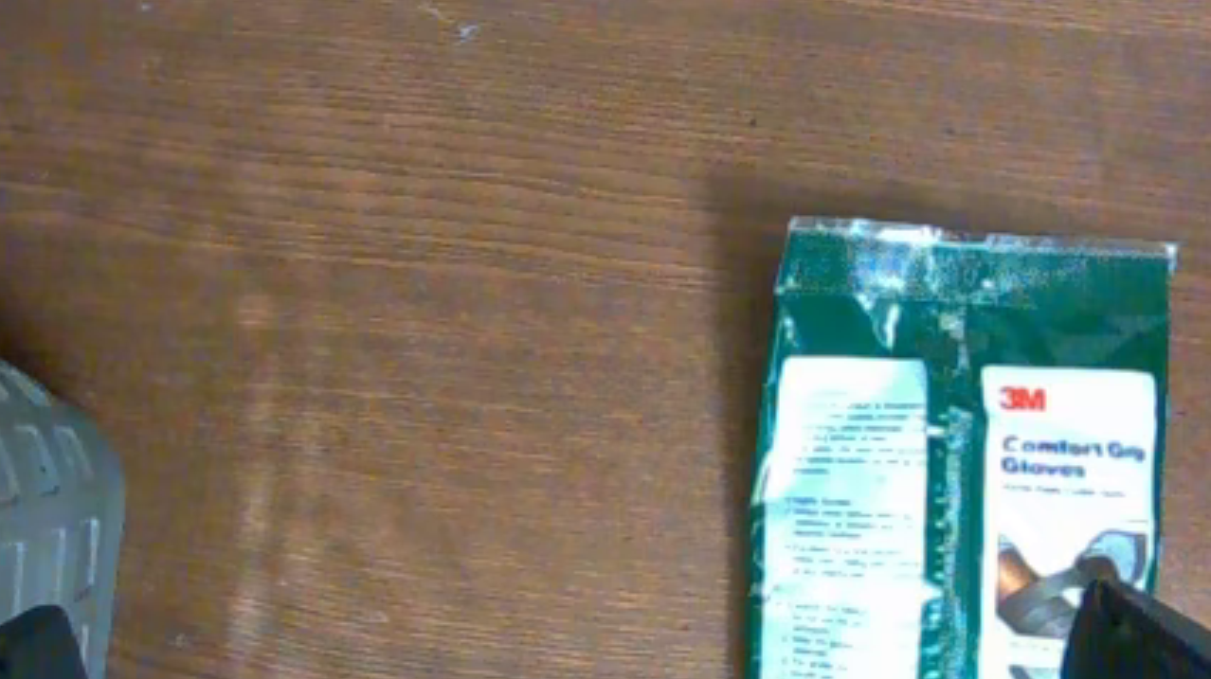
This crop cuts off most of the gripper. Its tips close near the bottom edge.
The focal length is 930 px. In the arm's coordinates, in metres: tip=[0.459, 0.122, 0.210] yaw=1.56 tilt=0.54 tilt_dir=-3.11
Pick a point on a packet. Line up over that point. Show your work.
Packet: at (970, 350)
Where the gripper would land: (563, 485)
Gap right in the picture ≈ 0.133 m
Gap up in the picture ≈ 0.046 m
Picture right, in the arm's axes = (cos(yaw), sin(yaw)) = (cos(1.56), sin(1.56)) = (0.011, 1.000)
Picture up, in the arm's axes = (-sin(yaw), cos(yaw)) = (-1.000, 0.011)
Move = gap right · picture right + gap up · picture up = 0.133 · (0.011, 1.000) + 0.046 · (-1.000, 0.011) = (-0.045, 0.134) m
Target = tip + move = (0.459, 0.122) + (-0.045, 0.134) = (0.414, 0.256) m
Distance to move = √((-0.045)² + 0.134²) = 0.141 m
Lined up to begin with (within 0.02 m)? 0.141 ≥ 0.02, so no
